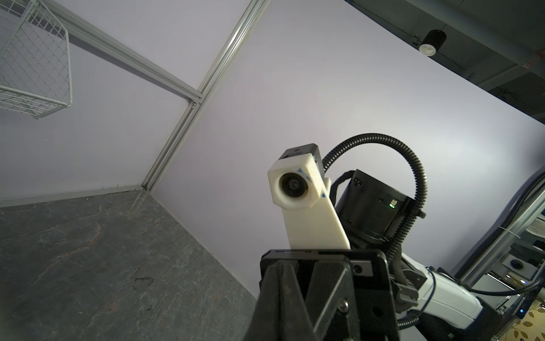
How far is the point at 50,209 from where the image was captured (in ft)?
1.48

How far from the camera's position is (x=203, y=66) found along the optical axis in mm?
667

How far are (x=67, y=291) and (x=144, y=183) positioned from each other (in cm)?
45.4

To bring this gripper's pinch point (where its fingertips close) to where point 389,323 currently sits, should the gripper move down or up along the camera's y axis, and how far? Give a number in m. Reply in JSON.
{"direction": "down", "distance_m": 0.046}

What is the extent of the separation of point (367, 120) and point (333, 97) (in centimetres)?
13.2

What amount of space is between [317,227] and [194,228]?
685 mm

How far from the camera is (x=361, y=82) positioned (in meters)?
0.63

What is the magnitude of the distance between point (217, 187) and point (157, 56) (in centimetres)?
41.5

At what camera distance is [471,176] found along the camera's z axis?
574 mm

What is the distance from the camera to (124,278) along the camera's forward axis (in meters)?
0.43

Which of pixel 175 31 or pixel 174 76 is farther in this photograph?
pixel 174 76

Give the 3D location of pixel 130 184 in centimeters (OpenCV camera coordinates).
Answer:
(-54.4, 5.9, 71.2)

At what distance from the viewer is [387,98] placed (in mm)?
617

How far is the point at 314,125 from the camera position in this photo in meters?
0.66

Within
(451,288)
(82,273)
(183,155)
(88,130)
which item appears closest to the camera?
(451,288)

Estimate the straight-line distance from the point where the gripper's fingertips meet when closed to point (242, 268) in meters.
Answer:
0.67

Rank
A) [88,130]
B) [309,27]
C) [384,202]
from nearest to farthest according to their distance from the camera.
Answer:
[384,202], [88,130], [309,27]

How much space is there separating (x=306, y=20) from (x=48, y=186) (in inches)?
34.36

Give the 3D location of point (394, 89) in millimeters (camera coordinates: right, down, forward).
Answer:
(379, -234, 613)

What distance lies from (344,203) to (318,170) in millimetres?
98

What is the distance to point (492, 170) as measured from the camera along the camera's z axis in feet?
1.85

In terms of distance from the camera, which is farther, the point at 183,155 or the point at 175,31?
the point at 183,155

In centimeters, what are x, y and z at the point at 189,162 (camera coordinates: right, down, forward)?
(-33.6, -1.8, 74.3)

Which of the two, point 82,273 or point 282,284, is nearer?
point 282,284

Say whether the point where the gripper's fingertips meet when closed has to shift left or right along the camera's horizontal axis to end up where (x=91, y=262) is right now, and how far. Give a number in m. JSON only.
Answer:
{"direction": "left", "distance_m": 0.403}

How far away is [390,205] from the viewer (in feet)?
0.63

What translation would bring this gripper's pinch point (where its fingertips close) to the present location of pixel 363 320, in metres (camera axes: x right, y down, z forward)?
(0.061, 0.048, 0.038)
